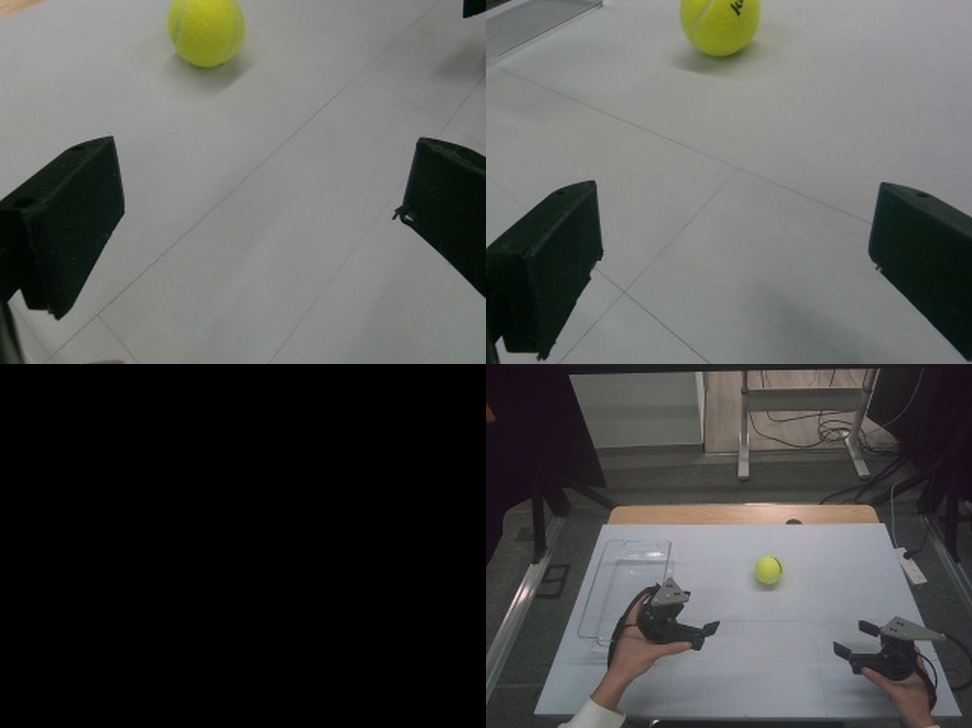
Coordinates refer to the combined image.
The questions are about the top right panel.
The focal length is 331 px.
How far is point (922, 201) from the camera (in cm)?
8.1
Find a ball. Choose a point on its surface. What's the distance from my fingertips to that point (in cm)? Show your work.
Where the fingertips would meet: at (730, 201), depth ~ 11.2 cm
Ball: at (722, 24), depth ~ 25.2 cm
Forward = object depth - fingertip depth = 25.2 - 11.2 = 14.0 cm
Right of the fingertips ~ 0.5 cm
Down from the fingertips ~ -12.7 cm
Straight-line distance = sqrt(forward**2 + right**2 + down**2) = sqrt(14.0**2 + 0.5**2 + (-12.7)**2) = 18.9 cm
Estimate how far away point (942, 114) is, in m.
0.20
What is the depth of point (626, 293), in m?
0.15
